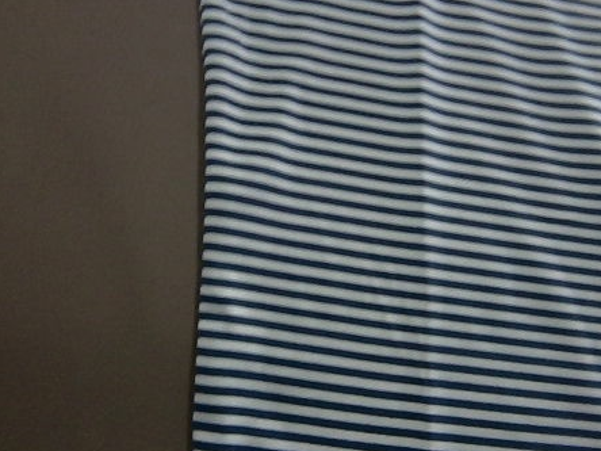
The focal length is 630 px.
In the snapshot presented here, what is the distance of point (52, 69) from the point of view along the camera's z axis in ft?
0.78

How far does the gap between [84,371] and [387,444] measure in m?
0.12

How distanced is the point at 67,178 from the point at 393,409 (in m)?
0.15

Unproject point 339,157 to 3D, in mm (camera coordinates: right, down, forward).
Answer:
(16, -29, 268)

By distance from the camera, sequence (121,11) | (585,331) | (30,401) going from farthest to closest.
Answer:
1. (585,331)
2. (121,11)
3. (30,401)

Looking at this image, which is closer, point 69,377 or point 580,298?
point 69,377

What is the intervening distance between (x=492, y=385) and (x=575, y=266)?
0.219 ft

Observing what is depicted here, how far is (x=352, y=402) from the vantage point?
9.79 inches

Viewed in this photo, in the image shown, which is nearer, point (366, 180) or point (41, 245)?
point (41, 245)

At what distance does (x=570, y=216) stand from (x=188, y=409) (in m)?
0.18

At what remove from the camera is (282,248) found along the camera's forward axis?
25.4 cm

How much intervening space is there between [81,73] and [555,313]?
0.718 feet

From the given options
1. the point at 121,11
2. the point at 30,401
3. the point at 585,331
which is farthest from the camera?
the point at 585,331

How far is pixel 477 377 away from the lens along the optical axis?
0.26 metres

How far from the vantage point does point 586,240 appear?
0.927ft

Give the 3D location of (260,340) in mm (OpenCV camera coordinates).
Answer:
(-15, 45, 245)

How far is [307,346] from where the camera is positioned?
0.25m

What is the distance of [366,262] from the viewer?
261mm

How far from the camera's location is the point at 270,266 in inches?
9.91

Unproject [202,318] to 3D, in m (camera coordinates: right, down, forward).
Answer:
(-0.037, 0.035, 0.239)

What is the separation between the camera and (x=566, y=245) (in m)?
0.28

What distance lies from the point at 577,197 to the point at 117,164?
20.2cm

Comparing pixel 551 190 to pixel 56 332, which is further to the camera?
pixel 551 190
